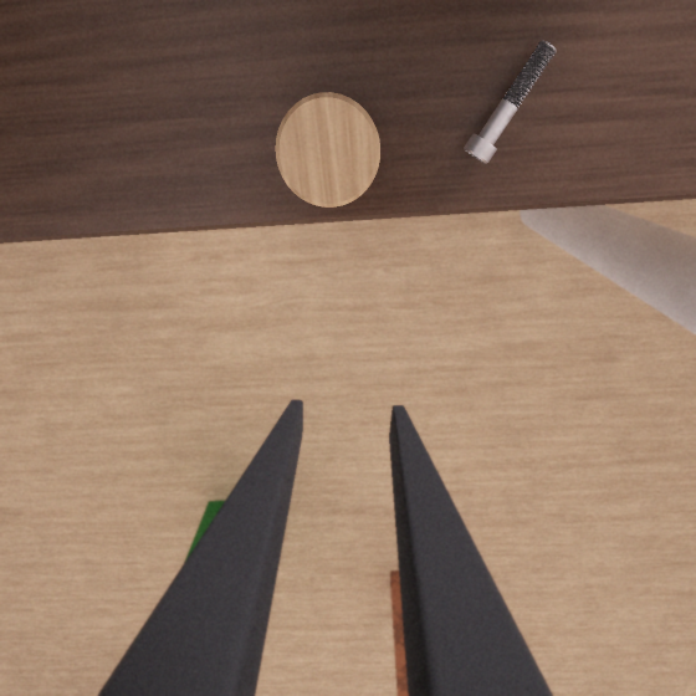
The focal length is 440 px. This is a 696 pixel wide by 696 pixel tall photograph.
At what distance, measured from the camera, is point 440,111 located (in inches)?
5.53

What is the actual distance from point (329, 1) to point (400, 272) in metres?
0.898

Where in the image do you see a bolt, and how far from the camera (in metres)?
[510, 103], 0.132 metres

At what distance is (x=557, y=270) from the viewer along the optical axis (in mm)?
1002

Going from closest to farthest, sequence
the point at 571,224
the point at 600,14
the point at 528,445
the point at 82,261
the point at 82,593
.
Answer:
the point at 600,14 < the point at 571,224 < the point at 82,261 < the point at 528,445 < the point at 82,593

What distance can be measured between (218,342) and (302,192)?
1030 mm

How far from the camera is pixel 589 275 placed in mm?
1005

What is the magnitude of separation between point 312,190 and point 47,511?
66.74 inches

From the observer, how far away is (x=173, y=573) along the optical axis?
1.538m

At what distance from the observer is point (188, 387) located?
1175 mm

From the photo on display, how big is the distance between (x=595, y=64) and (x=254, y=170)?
112 millimetres

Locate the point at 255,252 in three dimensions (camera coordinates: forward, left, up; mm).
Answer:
(1002, 211, 217)

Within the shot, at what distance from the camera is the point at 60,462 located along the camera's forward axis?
131.3cm

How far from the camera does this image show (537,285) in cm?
101.9

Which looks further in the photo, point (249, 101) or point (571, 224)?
point (571, 224)

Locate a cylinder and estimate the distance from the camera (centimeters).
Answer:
(327, 149), 12.5 centimeters

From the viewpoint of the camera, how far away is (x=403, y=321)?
3.511 ft

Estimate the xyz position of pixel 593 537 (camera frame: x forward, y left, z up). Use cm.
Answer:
(139.9, -78.2, -60.4)

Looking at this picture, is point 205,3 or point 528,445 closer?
point 205,3
